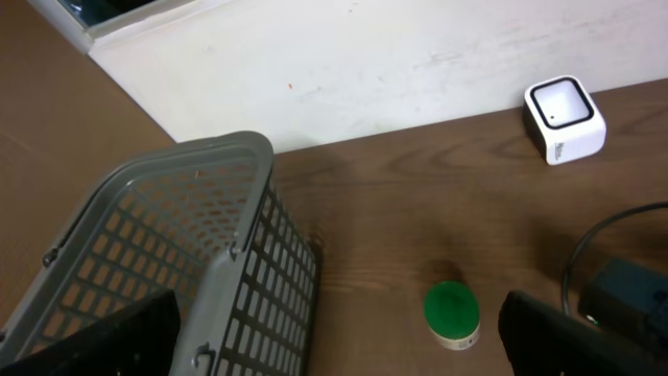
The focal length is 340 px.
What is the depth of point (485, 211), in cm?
55.8
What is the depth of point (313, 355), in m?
0.515
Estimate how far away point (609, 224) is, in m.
0.481
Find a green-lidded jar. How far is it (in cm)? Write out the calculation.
Location: (451, 303)
Edge pixels: (425, 315), (479, 315)
Size in pixels = 479 - 425 = 54 px
Physical size ≈ 6.3 cm
Distance from the camera = focal length × physical size / size in pixels = 340 × 6.3 / 54 = 39.7 cm
